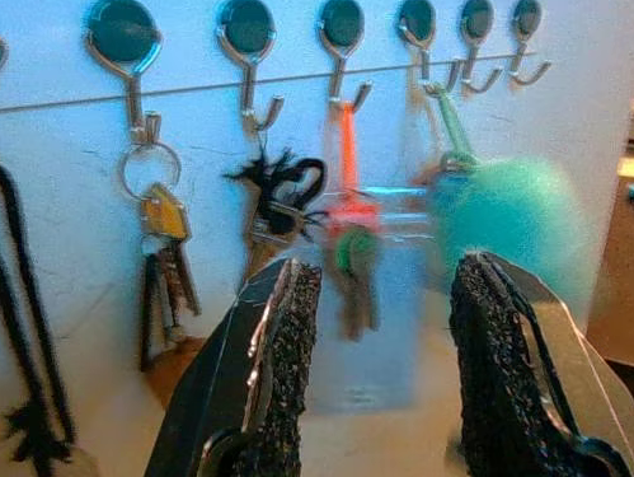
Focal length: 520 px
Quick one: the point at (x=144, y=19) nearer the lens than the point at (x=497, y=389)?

no

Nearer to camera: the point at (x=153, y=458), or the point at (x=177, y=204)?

the point at (x=153, y=458)

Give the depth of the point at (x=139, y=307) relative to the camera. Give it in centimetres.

about 17.4 cm

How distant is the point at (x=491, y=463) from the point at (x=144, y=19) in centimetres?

about 13.7 cm

